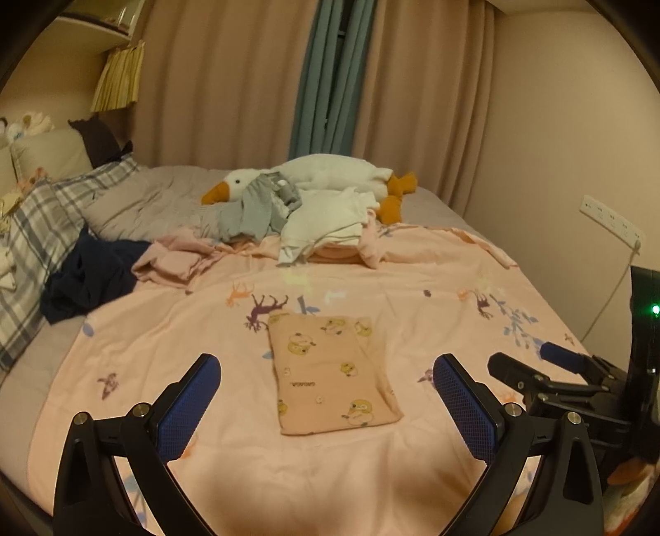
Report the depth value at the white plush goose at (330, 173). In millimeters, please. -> Roughly 909 mm from the viewpoint.
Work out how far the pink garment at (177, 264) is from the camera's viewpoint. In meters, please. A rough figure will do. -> I'd estimate 0.52 m.
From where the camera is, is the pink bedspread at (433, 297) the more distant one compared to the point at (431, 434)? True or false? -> true
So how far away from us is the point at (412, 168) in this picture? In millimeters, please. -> The depth is 1403 mm.
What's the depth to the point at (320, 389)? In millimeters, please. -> Around 346 mm.
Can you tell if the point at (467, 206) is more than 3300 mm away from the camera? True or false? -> false
